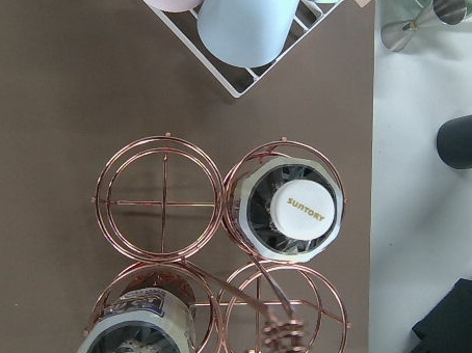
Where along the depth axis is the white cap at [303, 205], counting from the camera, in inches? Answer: The range from the camera to the white cap at [303, 205] is 11.4 inches.
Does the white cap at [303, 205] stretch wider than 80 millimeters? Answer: Nope
